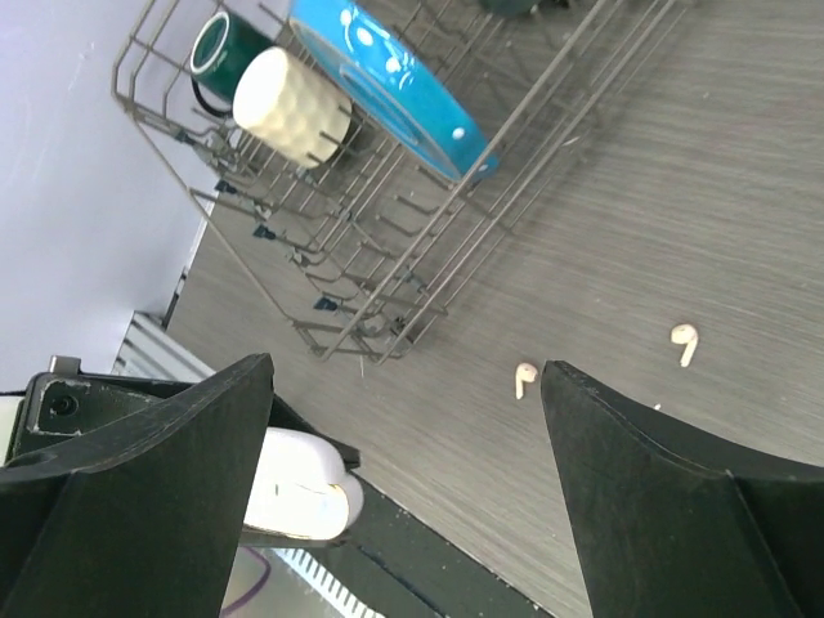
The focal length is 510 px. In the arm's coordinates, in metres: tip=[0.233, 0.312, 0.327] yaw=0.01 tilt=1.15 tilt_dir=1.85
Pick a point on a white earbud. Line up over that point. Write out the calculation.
White earbud: pixel (685, 335)
Spot straight below the gripper: (596, 396)
Offset right in the image ≈ 0.069 m
Offset up in the image ≈ 0.045 m
Image right, in the arm's axes = (cos(yaw), sin(yaw)) = (cos(0.01), sin(0.01)) = (1.000, 0.010)
Image up, in the arm's axes = (-sin(yaw), cos(yaw)) = (-0.010, 1.000)
Move = offset right · image right + offset up · image up = 0.069 · (1.000, 0.010) + 0.045 · (-0.010, 1.000) = (0.069, 0.046) m
Target = tip + move = (0.233, 0.312) + (0.069, 0.046) = (0.302, 0.358) m
Length of the move = √(0.069² + 0.046²) = 0.083 m
Lined up to begin with (within 0.02 m)? 0.083 ≥ 0.02, so no
